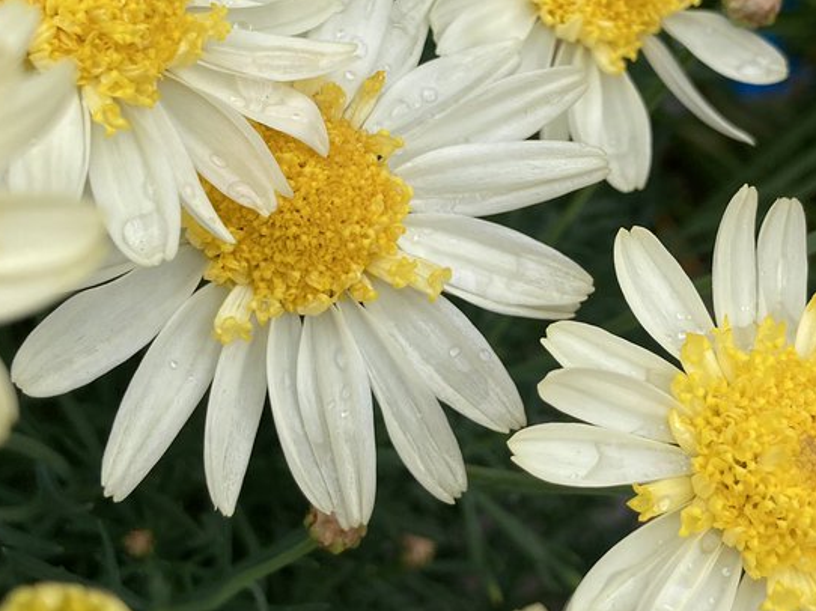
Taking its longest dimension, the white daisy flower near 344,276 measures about 0.044m.
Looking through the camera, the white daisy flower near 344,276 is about 0.145m away.
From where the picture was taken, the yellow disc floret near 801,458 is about 0.148m away.
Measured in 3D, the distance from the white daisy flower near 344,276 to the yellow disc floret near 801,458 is 0.036m.
